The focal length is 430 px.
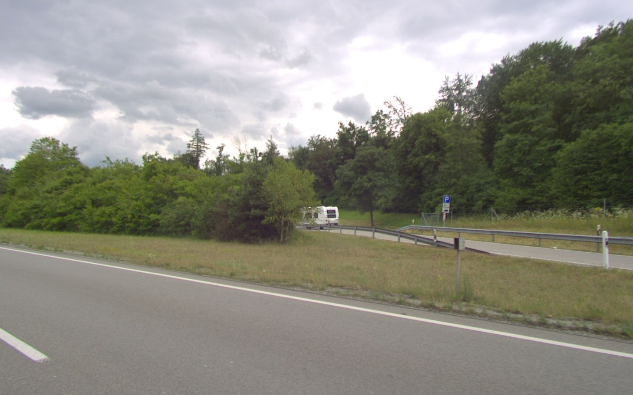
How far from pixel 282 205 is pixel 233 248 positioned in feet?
11.8

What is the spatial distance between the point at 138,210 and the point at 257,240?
12740 mm

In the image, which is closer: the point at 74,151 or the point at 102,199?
the point at 102,199

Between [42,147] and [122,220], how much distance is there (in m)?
38.0

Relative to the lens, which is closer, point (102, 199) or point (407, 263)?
point (407, 263)

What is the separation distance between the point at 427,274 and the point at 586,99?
3861 cm

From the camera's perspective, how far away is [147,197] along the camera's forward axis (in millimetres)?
33621

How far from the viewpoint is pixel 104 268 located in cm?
1130

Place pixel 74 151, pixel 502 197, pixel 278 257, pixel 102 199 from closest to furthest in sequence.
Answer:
pixel 278 257, pixel 102 199, pixel 502 197, pixel 74 151

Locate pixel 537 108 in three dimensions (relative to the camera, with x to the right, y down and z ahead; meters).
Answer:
(22.52, -8.81, 45.09)

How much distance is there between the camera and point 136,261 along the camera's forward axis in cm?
1280

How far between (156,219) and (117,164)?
15253 millimetres

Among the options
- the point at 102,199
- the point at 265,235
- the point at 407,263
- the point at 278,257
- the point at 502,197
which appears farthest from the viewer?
the point at 502,197

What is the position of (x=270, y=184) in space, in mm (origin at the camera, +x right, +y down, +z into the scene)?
(-2653, -734, 24818)

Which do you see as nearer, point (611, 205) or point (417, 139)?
point (611, 205)

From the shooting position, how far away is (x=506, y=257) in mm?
15910

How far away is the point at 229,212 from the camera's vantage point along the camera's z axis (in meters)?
27.6

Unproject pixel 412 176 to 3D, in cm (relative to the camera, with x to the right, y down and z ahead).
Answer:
(1255, -264, 5749)

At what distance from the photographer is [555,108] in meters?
45.8

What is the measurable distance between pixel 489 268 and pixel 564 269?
6.63ft

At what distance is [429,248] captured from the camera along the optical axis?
817 inches

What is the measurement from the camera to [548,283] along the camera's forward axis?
1049cm

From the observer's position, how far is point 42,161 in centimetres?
6044
